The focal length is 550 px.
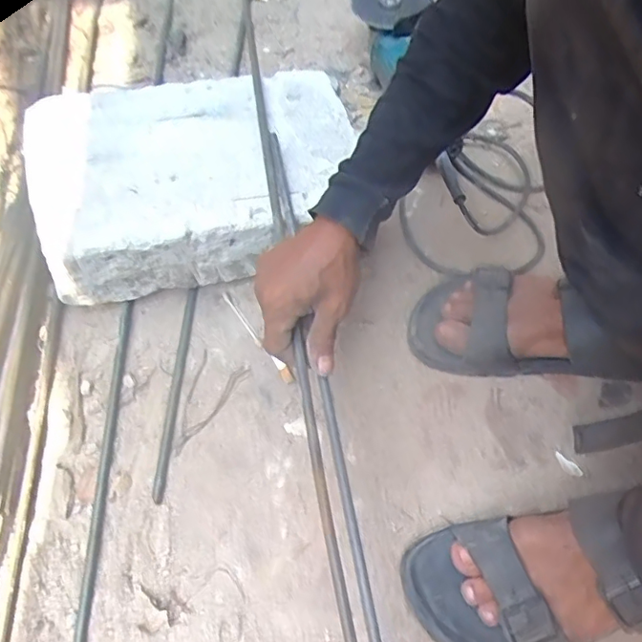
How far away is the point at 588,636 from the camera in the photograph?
434 mm

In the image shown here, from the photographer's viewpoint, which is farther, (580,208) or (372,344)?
(372,344)

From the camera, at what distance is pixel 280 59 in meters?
0.761

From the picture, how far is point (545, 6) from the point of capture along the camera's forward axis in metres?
0.281

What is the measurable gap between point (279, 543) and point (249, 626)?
6.7 cm

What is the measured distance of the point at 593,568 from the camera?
429 mm

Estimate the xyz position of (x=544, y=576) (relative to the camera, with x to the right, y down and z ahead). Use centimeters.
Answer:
(17.9, 20.5, 44.3)

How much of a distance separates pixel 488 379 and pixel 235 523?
0.922ft

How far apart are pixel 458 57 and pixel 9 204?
48.7 cm

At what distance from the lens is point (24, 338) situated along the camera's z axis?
0.539m

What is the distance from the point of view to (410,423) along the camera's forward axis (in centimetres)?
53.1

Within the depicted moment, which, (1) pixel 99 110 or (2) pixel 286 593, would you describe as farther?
(1) pixel 99 110

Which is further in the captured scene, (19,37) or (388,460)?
(19,37)

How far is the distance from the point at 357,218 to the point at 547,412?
0.940ft

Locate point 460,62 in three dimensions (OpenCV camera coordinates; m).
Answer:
(0.101, -0.188, 0.403)

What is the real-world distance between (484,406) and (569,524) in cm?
13.5

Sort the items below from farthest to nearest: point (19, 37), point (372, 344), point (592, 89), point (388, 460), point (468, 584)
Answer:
1. point (19, 37)
2. point (372, 344)
3. point (388, 460)
4. point (468, 584)
5. point (592, 89)

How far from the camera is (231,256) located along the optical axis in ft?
1.795

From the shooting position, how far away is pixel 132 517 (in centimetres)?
48.8

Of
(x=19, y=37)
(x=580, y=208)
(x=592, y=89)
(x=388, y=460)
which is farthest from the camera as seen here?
(x=19, y=37)

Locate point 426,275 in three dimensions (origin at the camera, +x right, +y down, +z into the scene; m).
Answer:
(0.117, -0.050, 0.612)

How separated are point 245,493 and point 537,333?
0.312m

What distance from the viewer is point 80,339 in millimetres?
569
